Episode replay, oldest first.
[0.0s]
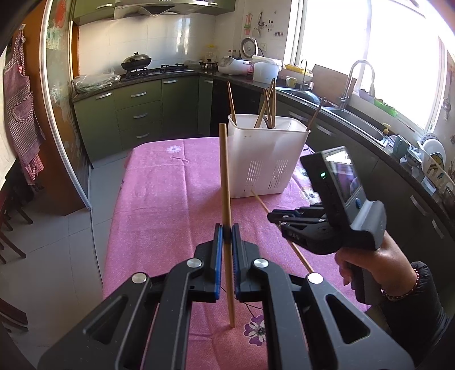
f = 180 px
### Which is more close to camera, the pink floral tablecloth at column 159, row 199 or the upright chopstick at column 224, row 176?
the upright chopstick

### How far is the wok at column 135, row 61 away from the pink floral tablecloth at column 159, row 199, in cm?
162.8 cm

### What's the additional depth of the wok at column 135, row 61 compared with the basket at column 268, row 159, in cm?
87.1 cm

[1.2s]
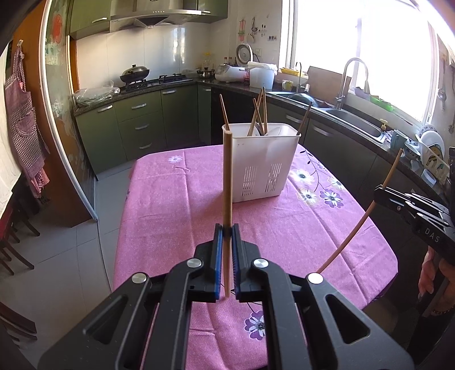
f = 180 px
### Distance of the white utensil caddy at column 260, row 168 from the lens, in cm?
32.7 cm

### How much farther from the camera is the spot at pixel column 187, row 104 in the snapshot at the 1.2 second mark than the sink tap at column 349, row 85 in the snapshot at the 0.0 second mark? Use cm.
86.6 cm

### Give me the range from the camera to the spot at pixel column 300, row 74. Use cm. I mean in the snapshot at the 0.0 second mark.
116.5 cm

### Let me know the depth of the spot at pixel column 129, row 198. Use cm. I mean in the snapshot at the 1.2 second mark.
37.6 cm

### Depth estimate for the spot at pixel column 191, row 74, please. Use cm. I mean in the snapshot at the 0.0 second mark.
146.1 cm

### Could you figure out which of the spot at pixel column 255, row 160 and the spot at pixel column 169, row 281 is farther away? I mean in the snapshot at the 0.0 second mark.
the spot at pixel column 255, row 160

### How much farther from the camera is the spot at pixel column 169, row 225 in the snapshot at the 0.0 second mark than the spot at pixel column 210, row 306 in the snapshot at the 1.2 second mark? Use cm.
8.1 cm

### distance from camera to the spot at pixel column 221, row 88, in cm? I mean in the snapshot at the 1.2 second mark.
128.7 cm

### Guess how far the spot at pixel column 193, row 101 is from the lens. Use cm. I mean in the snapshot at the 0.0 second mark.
168.2 cm

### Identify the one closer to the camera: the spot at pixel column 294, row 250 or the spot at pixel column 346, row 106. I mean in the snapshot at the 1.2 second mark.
the spot at pixel column 294, row 250

